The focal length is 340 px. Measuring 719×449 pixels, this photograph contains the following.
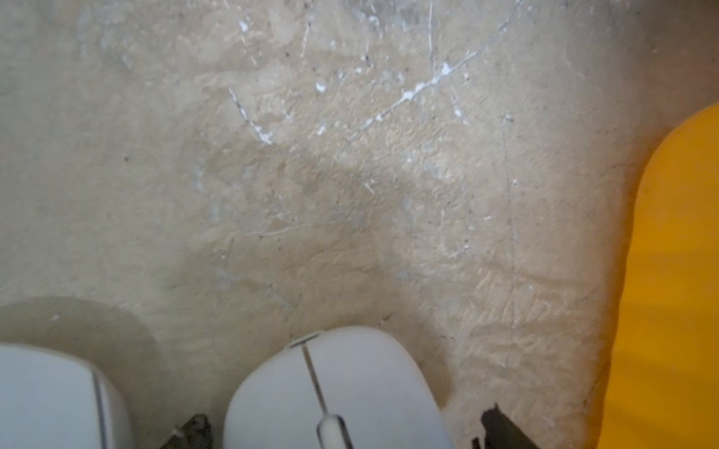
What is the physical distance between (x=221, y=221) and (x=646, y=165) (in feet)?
0.486

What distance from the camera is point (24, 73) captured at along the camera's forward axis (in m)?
0.093

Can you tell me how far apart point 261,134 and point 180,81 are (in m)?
0.027

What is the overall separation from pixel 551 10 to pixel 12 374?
18.4 cm

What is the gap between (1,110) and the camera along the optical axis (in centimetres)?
9.2

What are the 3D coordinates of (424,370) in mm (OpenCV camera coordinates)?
(21, 45, 109)

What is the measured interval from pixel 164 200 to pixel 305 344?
2.22 inches

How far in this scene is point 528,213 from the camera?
11.8cm

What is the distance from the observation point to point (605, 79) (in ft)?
0.411

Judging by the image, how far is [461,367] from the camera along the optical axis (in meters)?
0.111

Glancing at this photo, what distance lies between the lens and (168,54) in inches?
3.94

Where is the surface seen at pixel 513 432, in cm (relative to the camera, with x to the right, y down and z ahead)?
(3.8, 4.9, 8.3)

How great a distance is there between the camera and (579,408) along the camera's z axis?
118 mm

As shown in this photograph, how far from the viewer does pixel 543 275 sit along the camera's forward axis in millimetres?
117

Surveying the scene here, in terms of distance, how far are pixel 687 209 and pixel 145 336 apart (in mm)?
160

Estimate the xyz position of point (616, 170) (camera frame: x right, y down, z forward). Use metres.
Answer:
(0.091, -0.018, 0.124)

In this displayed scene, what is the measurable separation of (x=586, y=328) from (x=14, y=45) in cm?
19.3

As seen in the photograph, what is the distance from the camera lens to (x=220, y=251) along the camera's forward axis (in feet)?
0.327
